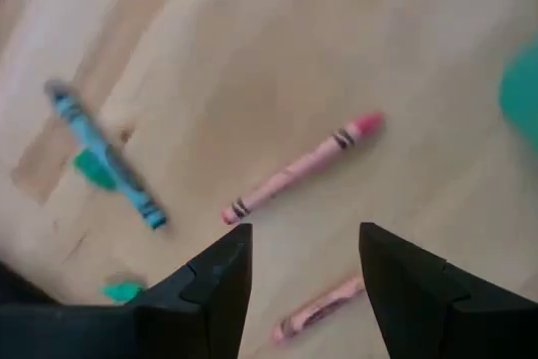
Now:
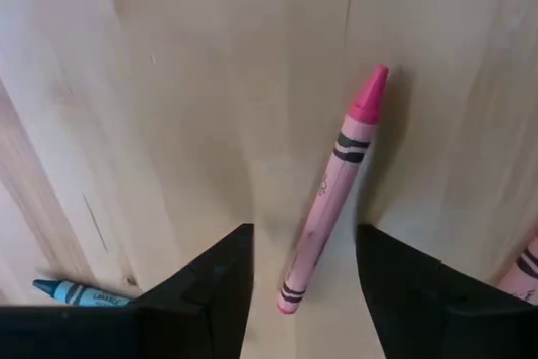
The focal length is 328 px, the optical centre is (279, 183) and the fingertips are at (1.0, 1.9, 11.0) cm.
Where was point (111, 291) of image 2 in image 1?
[100, 131]
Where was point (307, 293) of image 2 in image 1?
[254, 215]
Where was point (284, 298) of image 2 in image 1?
[232, 210]
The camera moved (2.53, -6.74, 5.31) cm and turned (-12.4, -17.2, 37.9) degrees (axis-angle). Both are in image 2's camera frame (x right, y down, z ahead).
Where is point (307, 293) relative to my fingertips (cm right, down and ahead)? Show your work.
In image 1: (254, 215)
Lens distortion: small
With the camera's turn undone = (254, 215) rotated by (12.4, 17.2, -37.9) degrees = (349, 125)
Parallax in y = 125 - 293 = -168 px
Pixels from centre = 125 - 183 = -58 px
Depth = (focal length · move down - pixels from centre · move ahead) / parallax = (328 · (-6.74) - (-58) · 5.31) / (-168) = (-2210.72 - (-307.98)) / (-168) = -1902.74 / (-168) = 11.3 cm
Right of the camera = (x - centre x) · depth / focal length = (307 - 279) · 11.3 / 328 = 1.0 cm
Down from the camera = (y - centre y) · depth / focal length = (293 - 183) · 11.3 / 328 = 3.8 cm
Offset = (right, down, depth) - fingertips = (1.0, 3.8, 11.3) - (1.0, 1.9, 11.0) = (0.0, 1.9, 0.3) cm
Is that point where the fingertips would close? no
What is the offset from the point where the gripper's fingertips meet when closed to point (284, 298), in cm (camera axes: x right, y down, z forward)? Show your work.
In image 1: (232, 210)
Lens distortion: small
With the camera's turn undone = (232, 210) rotated by (12.4, 17.2, -37.9) degrees = (328, 135)
Parallax in y = 135 - 298 = -163 px
Pixels from centre = 135 - 183 = -48 px
Depth = (focal length · move down - pixels from centre · move ahead) / parallax = (328 · (-6.74) - (-48) · 5.31) / (-163) = (-2210.72 - (-254.88)) / (-163) = -1955.84 / (-163) = 12.0 cm
Right of the camera = (x - centre x) · depth / focal length = (284 - 279) · 12.0 / 328 = 0.2 cm
Down from the camera = (y - centre y) · depth / focal length = (298 - 183) · 12.0 / 328 = 4.2 cm
Offset = (right, down, depth) - fingertips = (0.2, 4.2, 12.0) - (1.0, 1.9, 11.0) = (-0.8, 2.3, 1.0) cm
Is that point where the fingertips would close? no
